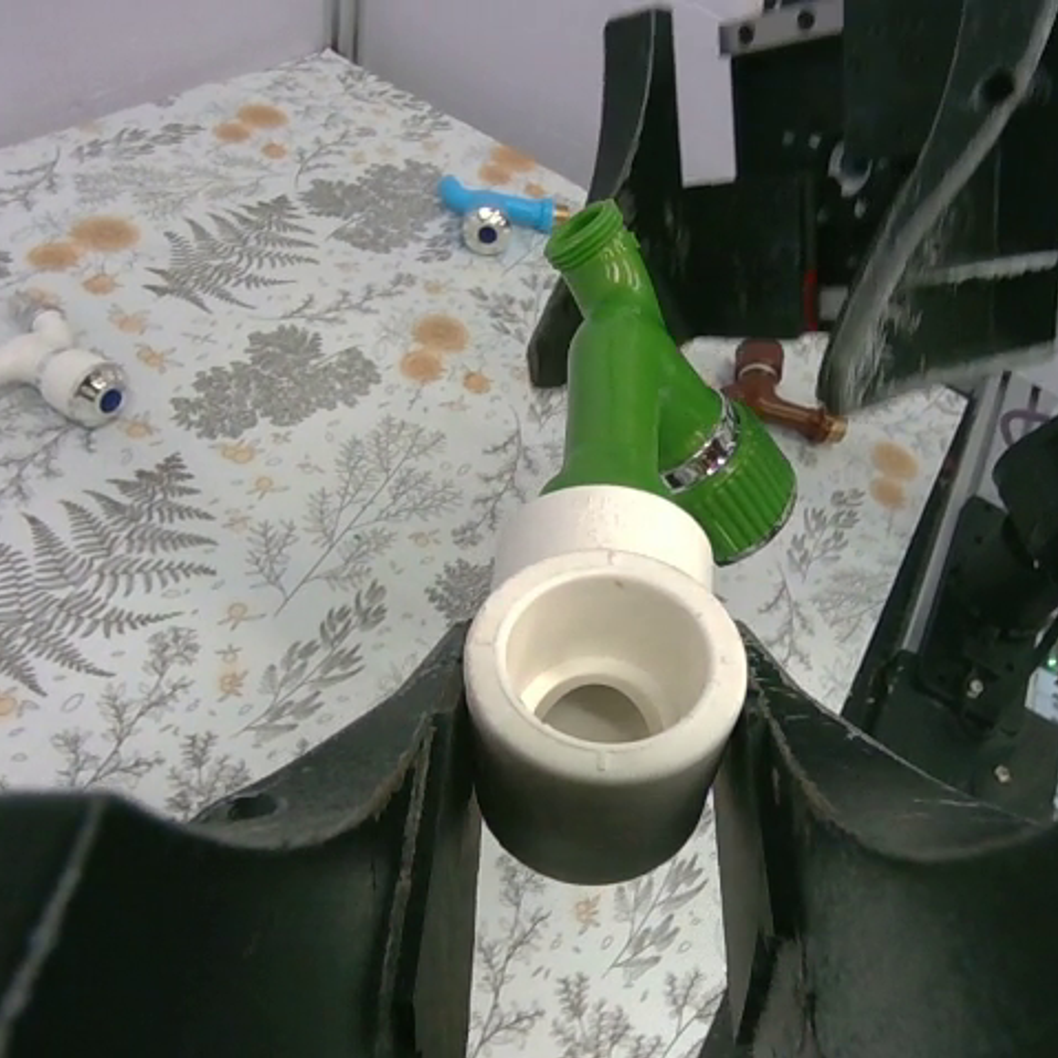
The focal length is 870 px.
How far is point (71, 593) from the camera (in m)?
0.425
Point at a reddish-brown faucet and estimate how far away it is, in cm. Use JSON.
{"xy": [760, 358], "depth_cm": 65.3}
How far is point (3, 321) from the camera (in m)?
0.522
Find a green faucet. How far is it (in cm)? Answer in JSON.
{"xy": [652, 429], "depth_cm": 16.8}
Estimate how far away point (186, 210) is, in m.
0.633
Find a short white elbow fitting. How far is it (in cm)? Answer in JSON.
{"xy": [601, 657], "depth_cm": 12.0}
